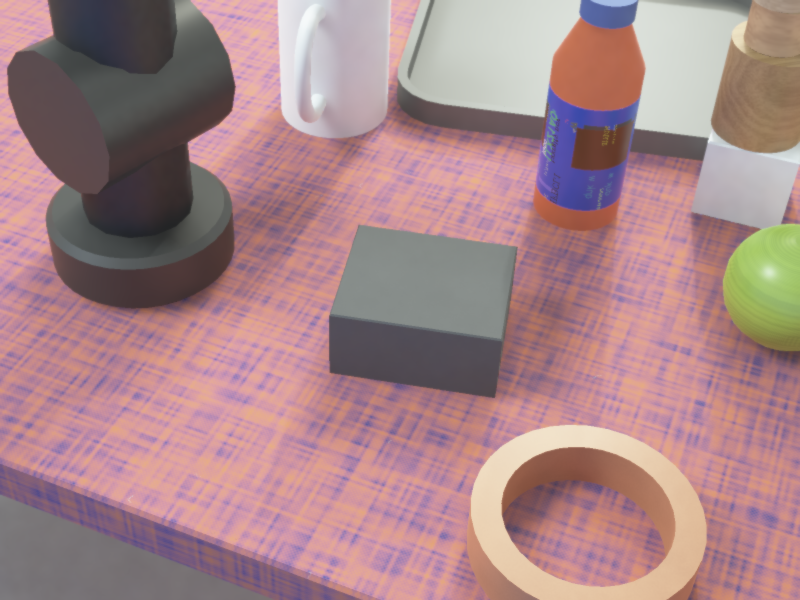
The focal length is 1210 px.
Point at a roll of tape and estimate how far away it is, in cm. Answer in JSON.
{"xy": [592, 465], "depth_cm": 56.5}
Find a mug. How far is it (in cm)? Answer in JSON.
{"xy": [336, 65], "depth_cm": 73.8}
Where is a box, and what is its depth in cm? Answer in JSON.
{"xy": [422, 310], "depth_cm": 59.6}
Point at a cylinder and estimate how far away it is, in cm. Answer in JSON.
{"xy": [757, 99], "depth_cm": 66.7}
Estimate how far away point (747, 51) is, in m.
0.66
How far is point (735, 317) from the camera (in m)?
0.63
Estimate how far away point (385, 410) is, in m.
0.60
